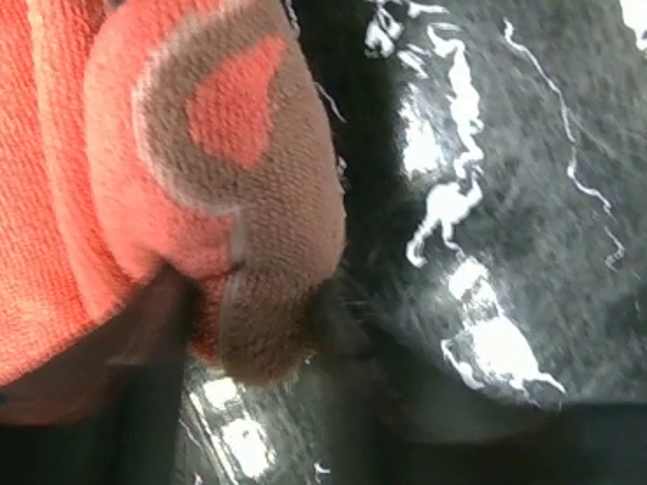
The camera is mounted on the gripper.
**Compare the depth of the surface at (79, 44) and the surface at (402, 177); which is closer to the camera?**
The surface at (79, 44).

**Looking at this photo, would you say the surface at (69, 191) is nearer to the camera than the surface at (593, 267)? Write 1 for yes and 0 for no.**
1

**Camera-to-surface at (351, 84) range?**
15.1 cm.

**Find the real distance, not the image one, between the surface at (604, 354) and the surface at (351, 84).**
8.6 cm.

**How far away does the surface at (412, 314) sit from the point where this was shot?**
16.4 cm.

